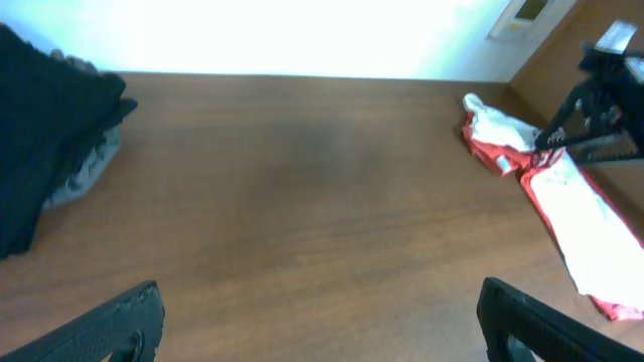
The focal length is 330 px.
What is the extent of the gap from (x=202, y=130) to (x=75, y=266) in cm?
26.8

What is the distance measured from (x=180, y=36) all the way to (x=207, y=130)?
0.175 meters

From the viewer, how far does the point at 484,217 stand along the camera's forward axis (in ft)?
1.982

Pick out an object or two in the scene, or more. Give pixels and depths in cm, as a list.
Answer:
- crumpled white-and-red shirt (577, 210): 68.2 cm

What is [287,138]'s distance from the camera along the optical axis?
58.9cm

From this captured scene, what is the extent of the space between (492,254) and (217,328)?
0.448 meters

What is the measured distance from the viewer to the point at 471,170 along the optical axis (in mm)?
682

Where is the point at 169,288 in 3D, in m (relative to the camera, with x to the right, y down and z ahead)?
(-0.178, 0.124, 0.378)

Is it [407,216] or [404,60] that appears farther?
[404,60]

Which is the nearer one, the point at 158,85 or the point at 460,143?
the point at 158,85

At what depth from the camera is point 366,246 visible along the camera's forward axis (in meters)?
0.490

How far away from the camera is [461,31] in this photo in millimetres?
786

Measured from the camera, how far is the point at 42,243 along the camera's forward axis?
0.369 m

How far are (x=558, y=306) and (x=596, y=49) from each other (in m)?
0.390

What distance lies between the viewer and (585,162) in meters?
0.418

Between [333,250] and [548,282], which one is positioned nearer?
[333,250]

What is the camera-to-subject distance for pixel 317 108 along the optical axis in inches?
26.35

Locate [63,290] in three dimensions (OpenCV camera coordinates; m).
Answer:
(-0.278, 0.116, 0.347)
